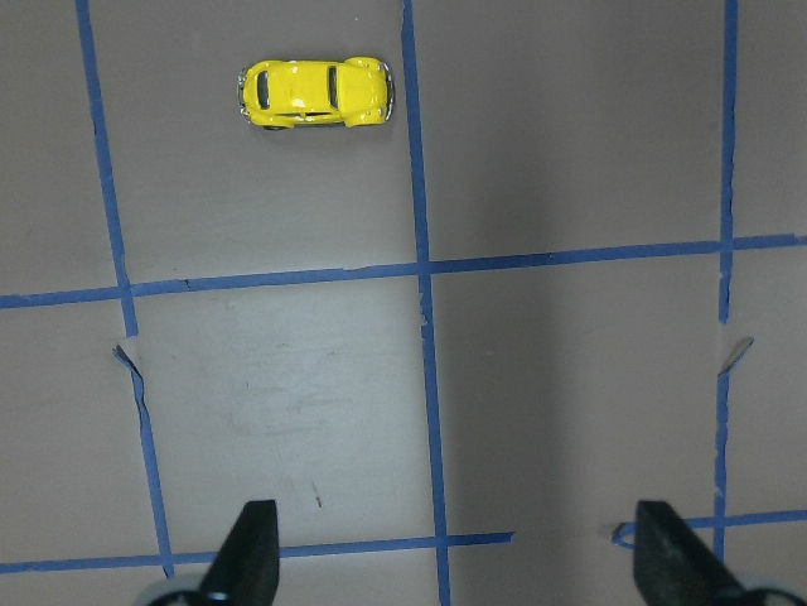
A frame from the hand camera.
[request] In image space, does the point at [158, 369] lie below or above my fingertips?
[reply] The point at [158, 369] appears above the fingertips in the picture.
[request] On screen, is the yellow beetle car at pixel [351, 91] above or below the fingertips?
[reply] In the picture, the yellow beetle car at pixel [351, 91] is above the fingertips.
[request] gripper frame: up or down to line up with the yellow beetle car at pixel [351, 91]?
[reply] You'd move up.
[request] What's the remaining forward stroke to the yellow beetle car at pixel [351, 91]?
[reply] Approximately 0.282 m.
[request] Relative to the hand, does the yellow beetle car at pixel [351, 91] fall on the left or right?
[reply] Left, no doubt.
